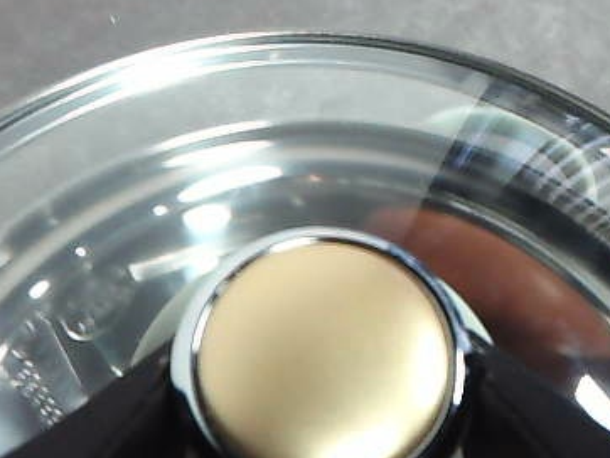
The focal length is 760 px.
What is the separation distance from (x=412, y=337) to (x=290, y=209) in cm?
9.6

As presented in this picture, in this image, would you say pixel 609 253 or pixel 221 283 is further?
pixel 609 253

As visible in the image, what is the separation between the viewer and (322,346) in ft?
0.347

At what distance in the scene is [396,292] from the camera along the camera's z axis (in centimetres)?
11.0

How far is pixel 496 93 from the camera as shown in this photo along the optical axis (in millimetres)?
194

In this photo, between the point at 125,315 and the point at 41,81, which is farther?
the point at 41,81

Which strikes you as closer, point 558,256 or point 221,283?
point 221,283

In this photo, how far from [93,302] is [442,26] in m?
0.368

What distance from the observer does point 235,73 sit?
20.4cm

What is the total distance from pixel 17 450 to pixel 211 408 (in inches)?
0.94

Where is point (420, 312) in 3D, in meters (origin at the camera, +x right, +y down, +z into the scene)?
(0.016, 0.012, 0.108)

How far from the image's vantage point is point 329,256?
0.371 ft

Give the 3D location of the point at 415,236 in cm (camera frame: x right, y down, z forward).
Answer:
(2.8, 0.2, 19.2)

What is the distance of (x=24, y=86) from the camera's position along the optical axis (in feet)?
1.507

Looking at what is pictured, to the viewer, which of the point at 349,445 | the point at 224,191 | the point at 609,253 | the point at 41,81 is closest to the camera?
the point at 349,445

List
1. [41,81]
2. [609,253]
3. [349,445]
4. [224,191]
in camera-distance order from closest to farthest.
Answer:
[349,445]
[609,253]
[224,191]
[41,81]

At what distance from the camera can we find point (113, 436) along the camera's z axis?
3.72 inches

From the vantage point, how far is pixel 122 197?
0.195 meters

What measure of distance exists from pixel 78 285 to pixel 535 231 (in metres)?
0.112

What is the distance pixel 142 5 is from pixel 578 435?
1.530 ft

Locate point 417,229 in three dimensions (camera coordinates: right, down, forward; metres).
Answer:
(0.028, 0.000, 0.193)

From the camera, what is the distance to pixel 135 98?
19.8 centimetres

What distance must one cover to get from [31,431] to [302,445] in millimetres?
99
